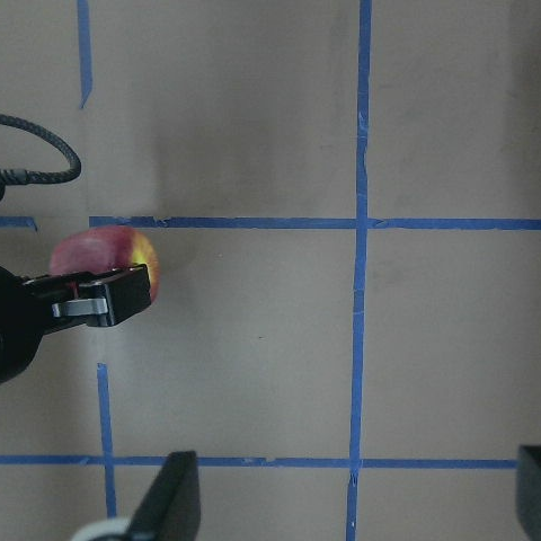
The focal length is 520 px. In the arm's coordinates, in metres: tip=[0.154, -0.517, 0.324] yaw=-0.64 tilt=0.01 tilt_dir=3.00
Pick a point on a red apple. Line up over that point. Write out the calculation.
Red apple: pixel (104, 248)
Spot straight below the gripper: (332, 291)
Offset right in the picture: about -0.179 m
Offset up in the picture: about 0.050 m
Picture right, in the arm's axes = (cos(yaw), sin(yaw)) = (cos(-0.64), sin(-0.64)) = (0.802, -0.597)
Picture up, in the arm's axes = (-sin(yaw), cos(yaw)) = (0.597, 0.802)
Move = offset right * picture right + offset up * picture up = -0.179 * (0.802, -0.597) + 0.050 * (0.597, 0.802) = (-0.114, 0.147) m
New position = tip + move = (0.154, -0.517) + (-0.114, 0.147) = (0.040, -0.370) m
Distance to move = sqrt((-0.114)^2 + 0.147^2) = 0.186 m
Lined up to begin with (within 0.02 m)? 0.186 >= 0.02, so no
